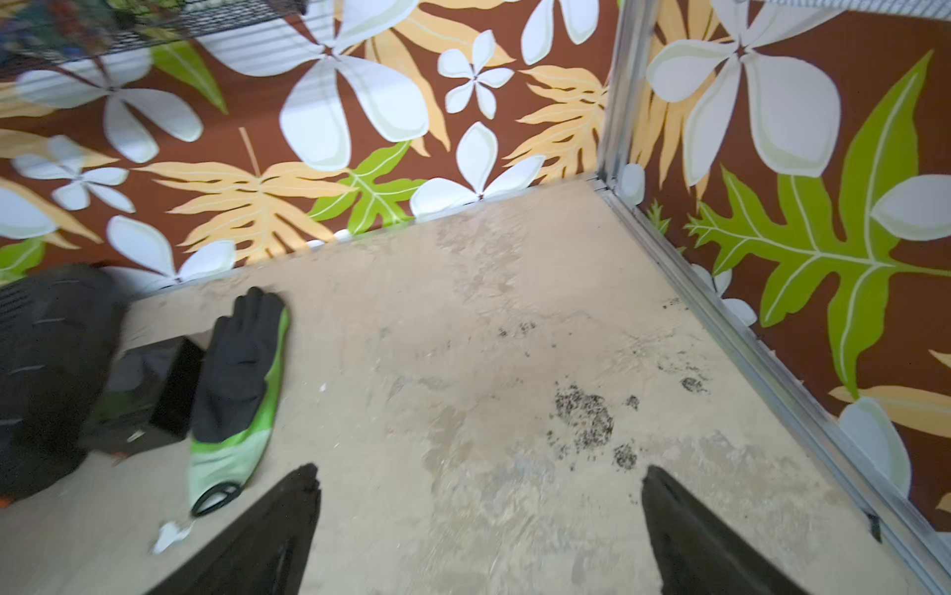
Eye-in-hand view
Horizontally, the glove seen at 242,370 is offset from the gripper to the left.
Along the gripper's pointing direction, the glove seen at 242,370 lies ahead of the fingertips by 23.0 cm.
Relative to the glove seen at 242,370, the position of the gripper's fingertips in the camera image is lower.
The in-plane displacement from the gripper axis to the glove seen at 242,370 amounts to 25.4 cm left and 14.4 cm down.
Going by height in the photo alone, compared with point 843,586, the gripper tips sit higher.
